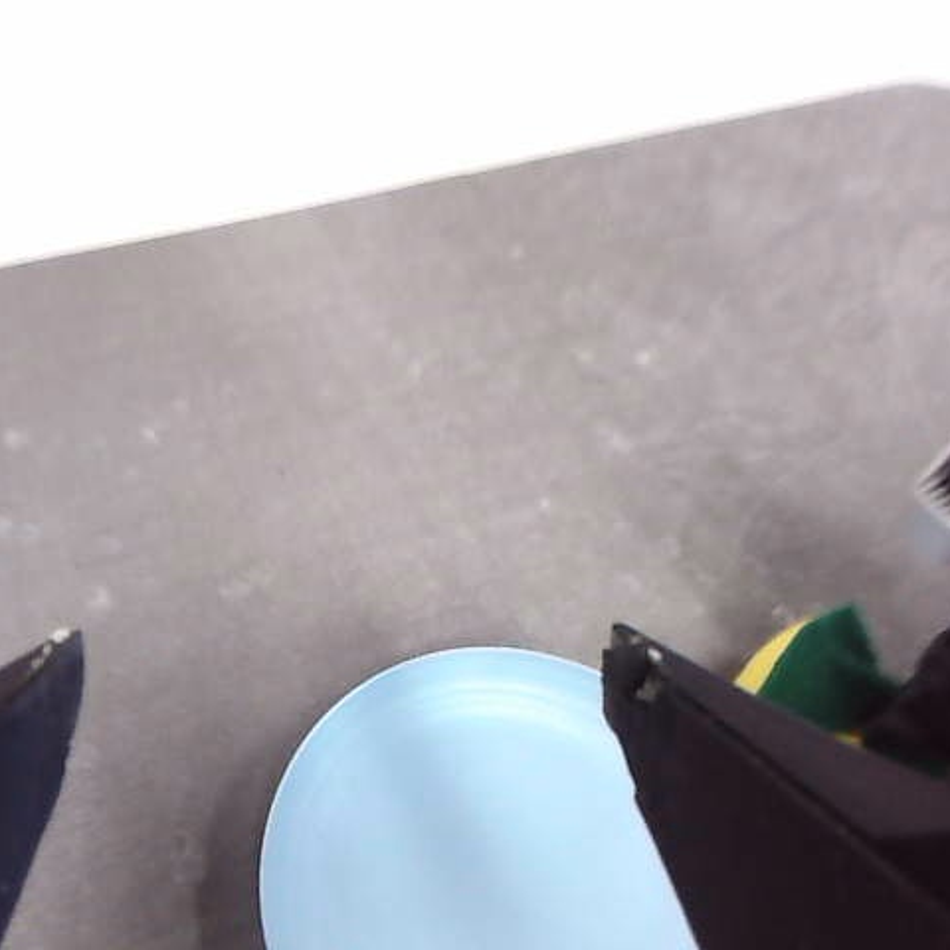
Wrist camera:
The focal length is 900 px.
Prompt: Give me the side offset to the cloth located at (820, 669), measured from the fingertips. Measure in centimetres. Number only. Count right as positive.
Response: +19.8

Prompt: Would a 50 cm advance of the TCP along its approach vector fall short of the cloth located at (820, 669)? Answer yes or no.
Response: no

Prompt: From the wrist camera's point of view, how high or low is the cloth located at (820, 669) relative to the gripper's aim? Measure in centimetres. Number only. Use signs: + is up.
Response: -13.5

